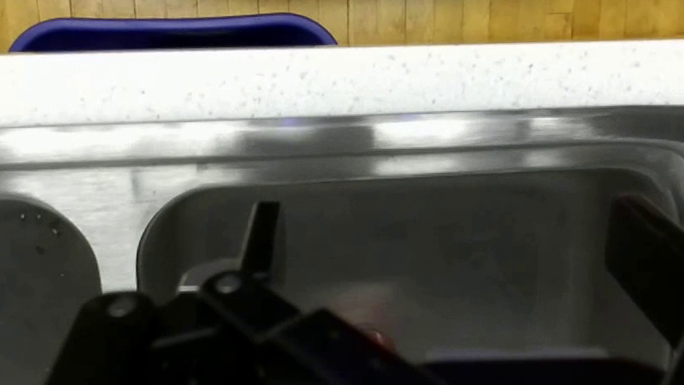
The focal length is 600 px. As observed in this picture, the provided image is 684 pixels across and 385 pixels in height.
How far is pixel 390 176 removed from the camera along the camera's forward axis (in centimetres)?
36.6

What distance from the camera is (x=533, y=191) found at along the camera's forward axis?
1.685ft

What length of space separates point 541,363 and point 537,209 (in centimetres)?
44.7

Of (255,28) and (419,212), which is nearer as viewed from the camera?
(419,212)

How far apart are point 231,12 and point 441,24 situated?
424 millimetres

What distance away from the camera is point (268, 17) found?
2.191 ft

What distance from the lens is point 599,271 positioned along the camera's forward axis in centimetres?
50.2

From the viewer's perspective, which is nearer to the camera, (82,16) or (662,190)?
(662,190)

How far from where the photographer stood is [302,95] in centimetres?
34.5

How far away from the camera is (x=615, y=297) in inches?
19.17

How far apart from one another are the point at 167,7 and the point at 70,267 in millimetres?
785

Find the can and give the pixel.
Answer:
(379, 338)

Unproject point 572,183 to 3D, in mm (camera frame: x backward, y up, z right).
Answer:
(-500, 8, 190)

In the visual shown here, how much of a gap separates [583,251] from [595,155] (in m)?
0.162

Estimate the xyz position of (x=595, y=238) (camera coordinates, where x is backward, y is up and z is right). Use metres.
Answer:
(-0.502, -0.037, 0.208)

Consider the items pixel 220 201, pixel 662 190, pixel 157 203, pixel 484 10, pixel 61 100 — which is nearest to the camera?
pixel 61 100

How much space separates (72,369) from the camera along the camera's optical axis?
0.306 feet

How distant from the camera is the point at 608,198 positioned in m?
0.472
